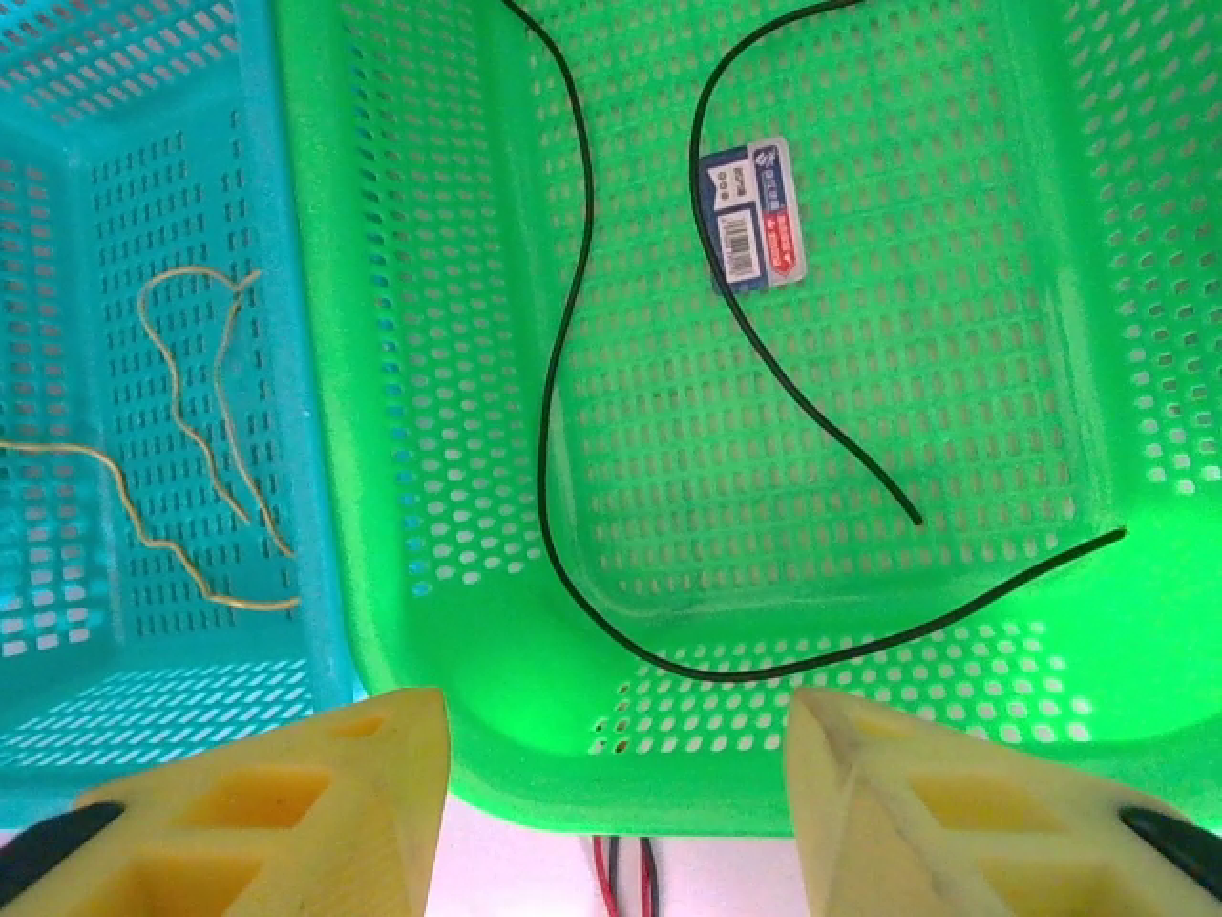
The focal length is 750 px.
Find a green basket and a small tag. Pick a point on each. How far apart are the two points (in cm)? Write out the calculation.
Green basket: at (1003, 316), depth ~ 25.0 cm
Small tag: at (749, 191), depth ~ 27.9 cm
Difference across the image ~ 9.5 cm
Depth difference = 27.9 - 25.0 = 2.9 cm
Straight-line distance = sqrt(difference across the image**2 + depth difference**2) = sqrt(9.5**2 + 2.9**2) = 9.9 cm
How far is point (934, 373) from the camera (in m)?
0.26
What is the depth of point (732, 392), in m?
0.28
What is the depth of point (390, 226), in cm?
25.3
